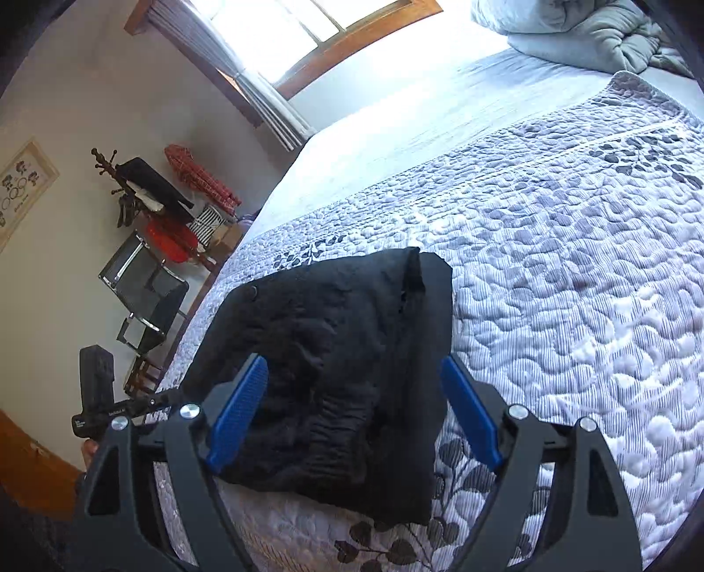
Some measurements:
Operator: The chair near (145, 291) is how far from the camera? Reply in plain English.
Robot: 1.359 m.
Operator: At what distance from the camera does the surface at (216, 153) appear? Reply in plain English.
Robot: I'd say 1.930 m.
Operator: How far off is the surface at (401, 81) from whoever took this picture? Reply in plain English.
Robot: Depth: 1.318 m.
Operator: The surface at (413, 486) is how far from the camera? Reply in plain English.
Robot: Estimated at 0.117 m.
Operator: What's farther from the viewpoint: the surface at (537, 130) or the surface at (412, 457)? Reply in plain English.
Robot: I'd go with the surface at (537, 130).
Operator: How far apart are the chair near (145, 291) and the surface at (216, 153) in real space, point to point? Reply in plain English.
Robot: About 1.342 m.
